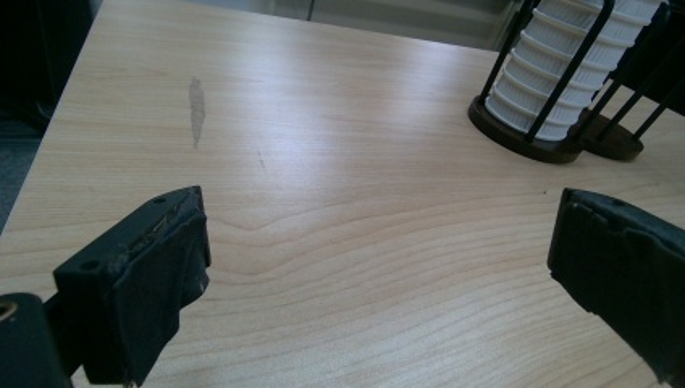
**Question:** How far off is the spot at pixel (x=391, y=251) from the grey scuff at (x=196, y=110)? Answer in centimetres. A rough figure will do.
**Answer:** 16

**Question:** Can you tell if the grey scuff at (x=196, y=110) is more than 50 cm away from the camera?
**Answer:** No

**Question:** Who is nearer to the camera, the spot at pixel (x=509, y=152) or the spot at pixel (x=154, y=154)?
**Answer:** spot at pixel (x=154, y=154)

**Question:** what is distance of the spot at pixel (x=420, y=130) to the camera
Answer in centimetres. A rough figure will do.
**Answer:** 29

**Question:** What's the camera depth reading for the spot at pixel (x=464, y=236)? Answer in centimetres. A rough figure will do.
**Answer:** 20

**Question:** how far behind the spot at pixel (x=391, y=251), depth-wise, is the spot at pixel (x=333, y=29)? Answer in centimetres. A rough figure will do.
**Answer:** 28

